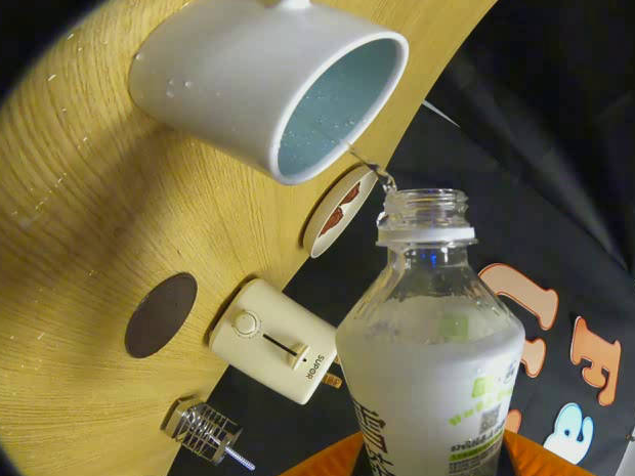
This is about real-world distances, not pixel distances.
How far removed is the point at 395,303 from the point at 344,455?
0.247 ft

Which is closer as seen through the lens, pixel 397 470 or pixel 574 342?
pixel 397 470

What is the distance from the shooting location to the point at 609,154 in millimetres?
718

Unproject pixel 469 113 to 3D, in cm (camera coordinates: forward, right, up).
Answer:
(93.0, 43.6, 47.8)

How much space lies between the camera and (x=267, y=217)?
1.170ft

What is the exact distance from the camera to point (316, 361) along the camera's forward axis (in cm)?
39.7

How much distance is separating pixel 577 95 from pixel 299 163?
0.987 m

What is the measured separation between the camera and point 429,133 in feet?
3.331

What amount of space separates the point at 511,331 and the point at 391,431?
0.159 feet

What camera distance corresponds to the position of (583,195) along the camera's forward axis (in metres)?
0.876

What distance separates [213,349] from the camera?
1.291ft

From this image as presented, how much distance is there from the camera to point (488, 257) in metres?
0.814

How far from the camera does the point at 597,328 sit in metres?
0.794

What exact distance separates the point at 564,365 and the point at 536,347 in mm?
146

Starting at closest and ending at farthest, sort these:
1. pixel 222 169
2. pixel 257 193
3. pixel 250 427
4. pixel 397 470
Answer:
pixel 397 470
pixel 222 169
pixel 257 193
pixel 250 427

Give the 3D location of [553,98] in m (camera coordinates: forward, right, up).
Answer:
(0.724, 0.614, 0.510)

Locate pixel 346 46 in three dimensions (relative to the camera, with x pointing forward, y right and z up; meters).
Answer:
(0.073, 0.002, 0.056)

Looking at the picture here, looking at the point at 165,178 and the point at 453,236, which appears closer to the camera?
the point at 453,236

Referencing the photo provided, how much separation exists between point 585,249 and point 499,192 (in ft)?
1.442

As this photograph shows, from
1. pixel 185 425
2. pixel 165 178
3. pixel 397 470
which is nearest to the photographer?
pixel 397 470

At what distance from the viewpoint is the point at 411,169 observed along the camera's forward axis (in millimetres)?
921

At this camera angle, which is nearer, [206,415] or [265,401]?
[206,415]

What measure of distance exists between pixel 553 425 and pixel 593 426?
231 millimetres
